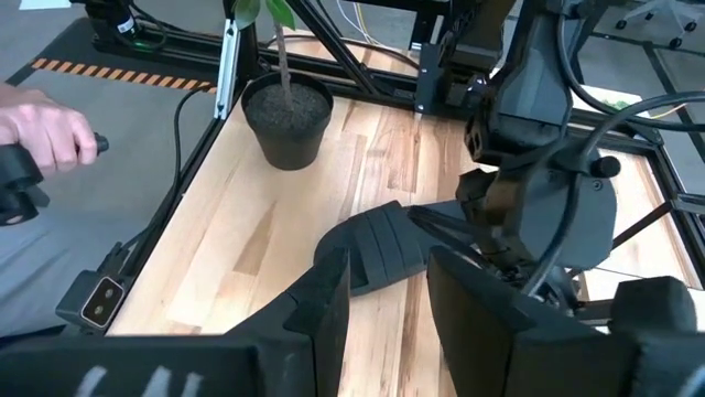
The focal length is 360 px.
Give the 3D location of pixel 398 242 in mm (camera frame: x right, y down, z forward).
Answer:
(43, 50, 413)

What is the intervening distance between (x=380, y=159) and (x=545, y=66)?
32.4cm

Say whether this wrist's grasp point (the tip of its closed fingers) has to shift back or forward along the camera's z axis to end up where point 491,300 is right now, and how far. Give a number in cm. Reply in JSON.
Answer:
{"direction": "back", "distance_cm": 3.9}

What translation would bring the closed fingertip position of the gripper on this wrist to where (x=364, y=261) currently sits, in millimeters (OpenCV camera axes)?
(-7, 53, 295)

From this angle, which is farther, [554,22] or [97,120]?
[97,120]

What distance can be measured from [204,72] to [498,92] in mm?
545

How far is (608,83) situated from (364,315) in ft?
8.813

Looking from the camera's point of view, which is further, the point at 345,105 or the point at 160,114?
the point at 160,114

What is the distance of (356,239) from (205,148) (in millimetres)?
288

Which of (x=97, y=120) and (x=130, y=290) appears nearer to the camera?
(x=130, y=290)

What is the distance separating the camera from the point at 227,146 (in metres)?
0.545

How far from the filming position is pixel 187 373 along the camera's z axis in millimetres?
35

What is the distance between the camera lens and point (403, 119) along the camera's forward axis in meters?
0.624

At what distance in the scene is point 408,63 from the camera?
716mm

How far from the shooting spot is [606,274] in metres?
0.454

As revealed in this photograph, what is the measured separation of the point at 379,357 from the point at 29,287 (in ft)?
1.761

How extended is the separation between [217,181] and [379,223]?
0.245 metres

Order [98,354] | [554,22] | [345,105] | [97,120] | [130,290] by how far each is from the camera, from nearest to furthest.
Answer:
[98,354], [554,22], [130,290], [345,105], [97,120]

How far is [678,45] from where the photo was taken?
2.754 metres

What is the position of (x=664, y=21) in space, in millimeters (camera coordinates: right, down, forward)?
(2541, -1481, 2954)

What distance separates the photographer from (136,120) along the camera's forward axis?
5.269 ft

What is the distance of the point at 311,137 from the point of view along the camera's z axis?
1.584ft

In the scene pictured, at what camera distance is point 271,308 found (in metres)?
0.066

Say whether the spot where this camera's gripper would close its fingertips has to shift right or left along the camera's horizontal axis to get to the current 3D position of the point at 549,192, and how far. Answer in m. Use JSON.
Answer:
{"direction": "right", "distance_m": 0.106}

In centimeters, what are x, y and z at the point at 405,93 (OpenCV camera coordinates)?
(8.1, -18.9, 63.8)

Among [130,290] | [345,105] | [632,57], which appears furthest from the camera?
[632,57]

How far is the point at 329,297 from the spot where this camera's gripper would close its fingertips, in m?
0.042
